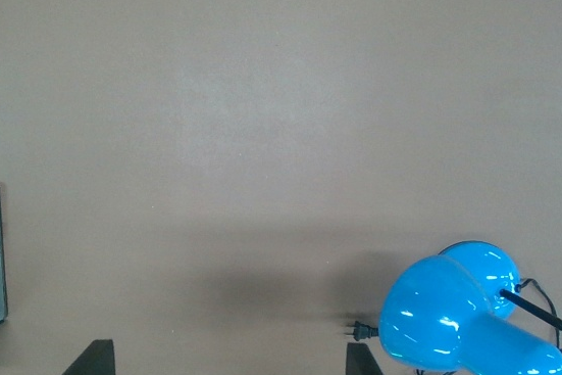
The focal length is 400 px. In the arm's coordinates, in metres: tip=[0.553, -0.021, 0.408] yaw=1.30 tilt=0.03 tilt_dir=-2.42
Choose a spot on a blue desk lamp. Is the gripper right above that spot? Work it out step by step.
Blue desk lamp: pixel (473, 323)
Going straight down, the gripper lands at: (258, 220)
Offset right in the image ≈ 0.186 m
Offset up in the image ≈ -0.056 m
Image right, in the arm's axes = (cos(yaw), sin(yaw)) = (cos(1.30), sin(1.30)) = (0.267, 0.964)
Image up, in the arm's axes = (-sin(yaw), cos(yaw)) = (-0.964, 0.267)
Move = offset right · image right + offset up · image up = 0.186 · (0.267, 0.964) + (-0.056) · (-0.964, 0.267) = (0.104, 0.164) m
Target = tip + move = (0.553, -0.021) + (0.104, 0.164) = (0.657, 0.143) m
Length of the move = √(0.104² + 0.164²) = 0.194 m
Lined up (within 0.02 m)? 0.194 ≥ 0.02, so no
